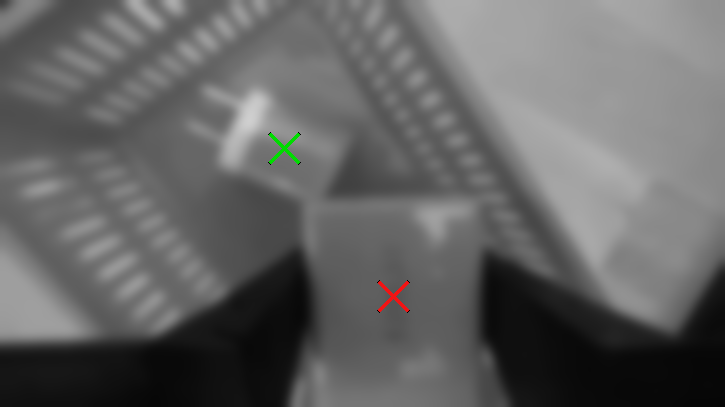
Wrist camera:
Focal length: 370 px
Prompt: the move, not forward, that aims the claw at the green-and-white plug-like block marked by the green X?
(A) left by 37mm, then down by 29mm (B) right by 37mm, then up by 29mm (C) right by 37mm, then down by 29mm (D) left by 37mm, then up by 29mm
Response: D

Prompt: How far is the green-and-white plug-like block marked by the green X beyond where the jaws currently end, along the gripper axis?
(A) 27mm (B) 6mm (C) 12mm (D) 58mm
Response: A

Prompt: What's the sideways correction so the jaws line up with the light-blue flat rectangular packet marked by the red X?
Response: left by 3mm

